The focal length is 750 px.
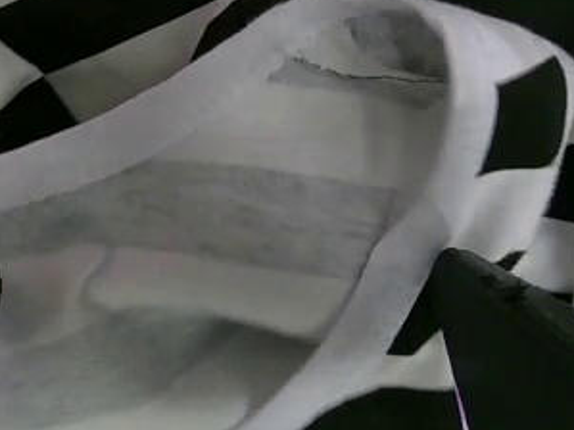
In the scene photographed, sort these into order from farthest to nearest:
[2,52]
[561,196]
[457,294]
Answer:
[561,196] > [2,52] > [457,294]

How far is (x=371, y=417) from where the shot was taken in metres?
0.175

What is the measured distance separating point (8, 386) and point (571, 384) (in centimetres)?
11.7

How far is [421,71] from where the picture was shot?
0.485 ft

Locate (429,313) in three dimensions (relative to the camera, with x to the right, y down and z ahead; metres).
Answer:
(0.030, 0.021, 0.166)

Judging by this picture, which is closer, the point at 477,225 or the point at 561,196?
the point at 477,225

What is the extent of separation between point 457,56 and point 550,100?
26 millimetres

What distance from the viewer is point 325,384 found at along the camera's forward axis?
0.517ft

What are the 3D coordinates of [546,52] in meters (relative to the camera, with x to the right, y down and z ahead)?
(0.049, -0.031, 0.145)

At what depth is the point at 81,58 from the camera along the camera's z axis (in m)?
0.185

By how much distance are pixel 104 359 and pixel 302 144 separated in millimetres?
63

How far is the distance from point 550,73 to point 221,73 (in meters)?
0.062

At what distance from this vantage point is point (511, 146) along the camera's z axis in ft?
0.474

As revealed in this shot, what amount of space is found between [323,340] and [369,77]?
54 millimetres

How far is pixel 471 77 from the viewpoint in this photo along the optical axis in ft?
0.429

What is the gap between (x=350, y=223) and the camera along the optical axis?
15.2 centimetres

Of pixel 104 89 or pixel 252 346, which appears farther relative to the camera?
pixel 104 89

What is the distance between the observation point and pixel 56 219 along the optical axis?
15.7cm

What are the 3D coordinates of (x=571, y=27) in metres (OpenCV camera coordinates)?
(0.065, -0.043, 0.175)

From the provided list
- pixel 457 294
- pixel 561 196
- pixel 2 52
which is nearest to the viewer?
pixel 457 294

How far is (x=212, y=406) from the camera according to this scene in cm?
16.6

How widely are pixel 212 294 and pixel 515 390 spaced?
66mm

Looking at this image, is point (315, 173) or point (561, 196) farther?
point (561, 196)
